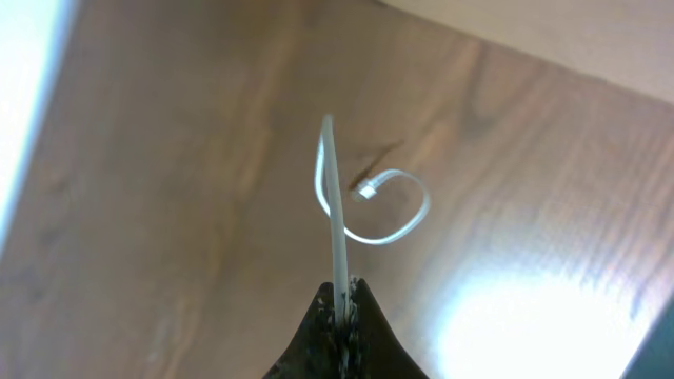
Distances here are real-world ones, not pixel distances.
1. Any idea how far the spot at pixel [294, 300] is from the spot at pixel [656, 286]?
around 37.9cm
2. Depth estimate for the spot at pixel [372, 75], please.
around 38.3cm
3. Say which is nearer to the lens: the spot at pixel [17, 72] or the spot at pixel [656, 286].
the spot at pixel [656, 286]
4. From where this photo was taken, how far away is the spot at pixel [355, 154]?
around 39.2cm
5. Work out how far the spot at pixel [175, 179] is from the camera's viewpoint.
around 44.6cm
6. how about the spot at pixel [294, 300], is it farther than 71cm from the camera
Return a boolean.
false
7. Using depth, how far is the spot at pixel [355, 154] from the spot at pixel [175, 179]?
around 24.0cm
